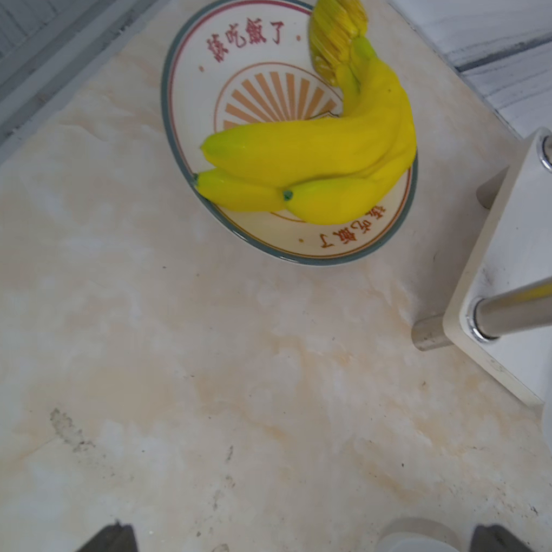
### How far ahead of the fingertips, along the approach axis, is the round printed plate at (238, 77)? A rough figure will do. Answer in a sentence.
Moving straight along its axis, the tool tip reaches the level of the round printed plate at (238, 77) after 10 inches.

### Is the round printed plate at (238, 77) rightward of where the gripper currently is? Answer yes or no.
No.

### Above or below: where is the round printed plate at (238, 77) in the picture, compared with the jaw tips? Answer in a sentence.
In the picture, the round printed plate at (238, 77) is above the jaw tips.

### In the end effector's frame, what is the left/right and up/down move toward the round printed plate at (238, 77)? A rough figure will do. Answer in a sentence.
To line the gripper up with the round printed plate at (238, 77) in its own frame, it should move 2 inches left and 5 inches up.

